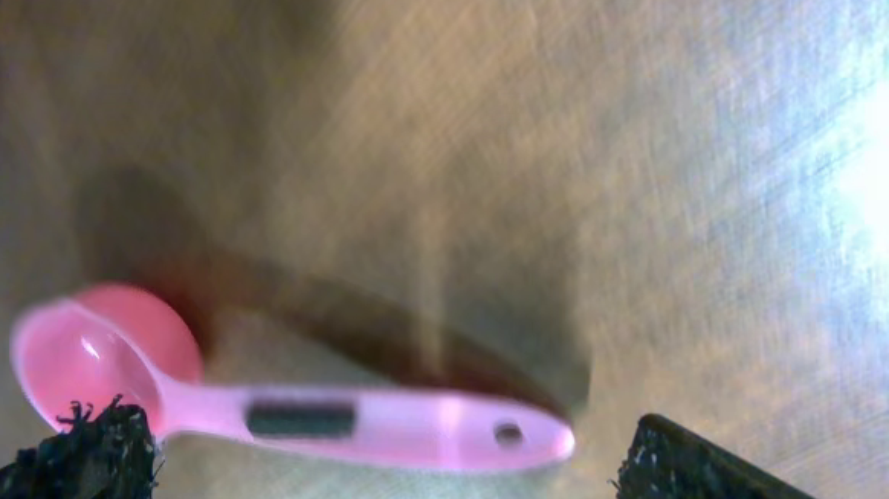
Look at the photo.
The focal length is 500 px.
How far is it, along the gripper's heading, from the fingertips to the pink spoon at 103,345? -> Around 4.4 cm
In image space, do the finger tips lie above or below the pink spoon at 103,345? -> Below
